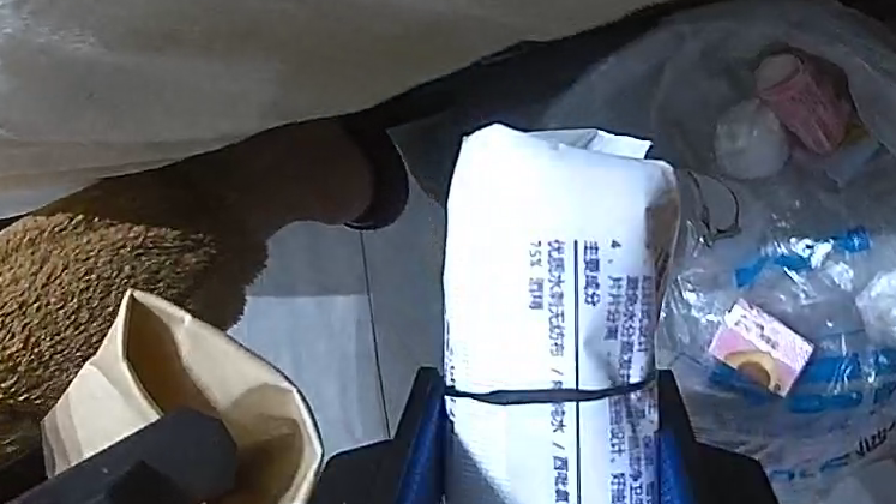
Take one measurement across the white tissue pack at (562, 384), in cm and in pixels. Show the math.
Actual size ≈ 3.0 cm
Endpoints: (447, 379), (653, 389)
Apparent size = √((653 - 447)² + (389 - 379)²) = 206 px
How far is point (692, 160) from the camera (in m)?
0.450
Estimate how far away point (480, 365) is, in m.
0.101
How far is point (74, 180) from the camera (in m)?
0.318
